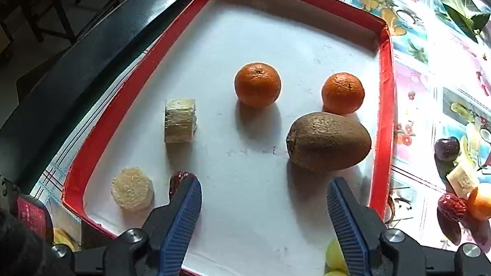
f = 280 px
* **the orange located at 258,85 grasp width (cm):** 3.5
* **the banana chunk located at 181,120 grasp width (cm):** 2.2
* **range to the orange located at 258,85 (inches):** 8.0
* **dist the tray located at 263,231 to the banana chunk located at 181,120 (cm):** 9.2
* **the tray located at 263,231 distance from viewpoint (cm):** 17.2
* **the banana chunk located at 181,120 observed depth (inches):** 7.0
